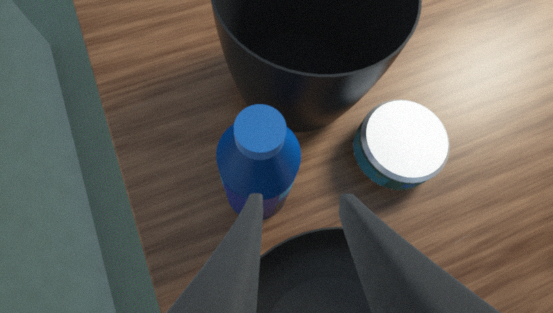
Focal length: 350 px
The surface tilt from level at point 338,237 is 66°.
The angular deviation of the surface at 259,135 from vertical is 90°.
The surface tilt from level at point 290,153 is 61°.
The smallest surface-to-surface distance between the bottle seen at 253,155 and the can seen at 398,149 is 0.07 m.
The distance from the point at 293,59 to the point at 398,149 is 0.15 m.
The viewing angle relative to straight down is 20°.
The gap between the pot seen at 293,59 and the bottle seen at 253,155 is 0.02 m.
